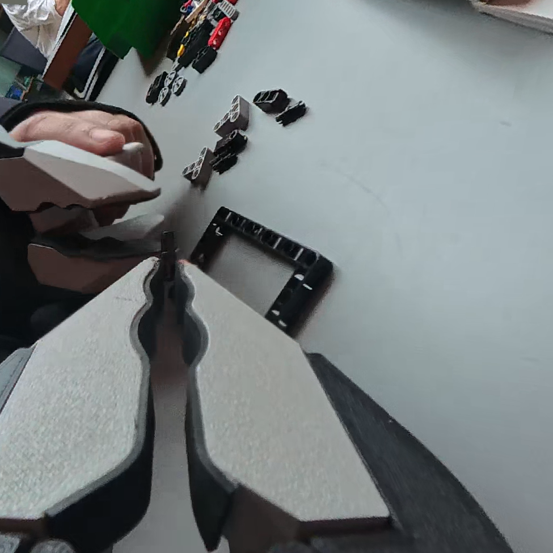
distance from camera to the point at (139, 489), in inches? 2.8in or so.
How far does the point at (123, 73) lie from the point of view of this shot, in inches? Around 24.5in.
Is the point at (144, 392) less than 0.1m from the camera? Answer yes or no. Yes.
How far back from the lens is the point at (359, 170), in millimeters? Close to 190mm.
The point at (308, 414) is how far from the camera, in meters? I'd say 0.083m.
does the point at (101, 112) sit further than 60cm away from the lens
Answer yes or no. No.
